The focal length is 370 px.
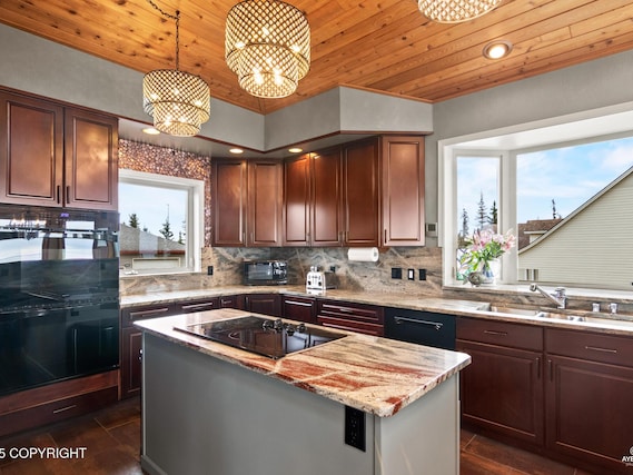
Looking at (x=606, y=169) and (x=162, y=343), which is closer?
(x=162, y=343)

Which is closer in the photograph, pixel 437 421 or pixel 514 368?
pixel 437 421

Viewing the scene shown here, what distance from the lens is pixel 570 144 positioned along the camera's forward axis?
10.0 feet

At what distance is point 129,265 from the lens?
3622 mm

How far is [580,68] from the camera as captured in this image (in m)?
2.64

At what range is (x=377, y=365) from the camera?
145 centimetres

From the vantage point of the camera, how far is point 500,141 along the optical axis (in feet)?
10.4

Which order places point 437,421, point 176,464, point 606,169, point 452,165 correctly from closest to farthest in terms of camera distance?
point 437,421 → point 176,464 → point 606,169 → point 452,165

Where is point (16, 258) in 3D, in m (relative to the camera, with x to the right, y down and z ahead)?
(-2.00, 0.14, 2.45)

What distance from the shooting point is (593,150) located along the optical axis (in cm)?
296

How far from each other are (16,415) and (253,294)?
199 centimetres

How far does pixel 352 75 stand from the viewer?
3.05 metres

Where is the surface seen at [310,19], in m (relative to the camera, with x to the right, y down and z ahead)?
(-0.03, -1.38, 2.32)

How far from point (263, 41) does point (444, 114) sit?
7.66 ft

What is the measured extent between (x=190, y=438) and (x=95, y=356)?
1438 millimetres

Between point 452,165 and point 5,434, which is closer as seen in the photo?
point 5,434

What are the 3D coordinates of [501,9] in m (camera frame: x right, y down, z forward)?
(1.10, -1.35, 2.16)

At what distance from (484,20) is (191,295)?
3.11m

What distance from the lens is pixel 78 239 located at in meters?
2.73

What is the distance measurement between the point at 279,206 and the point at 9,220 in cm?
240

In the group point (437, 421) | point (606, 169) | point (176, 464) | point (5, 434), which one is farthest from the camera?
point (606, 169)

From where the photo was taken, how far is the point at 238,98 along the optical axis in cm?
356

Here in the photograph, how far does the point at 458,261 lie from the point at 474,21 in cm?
198
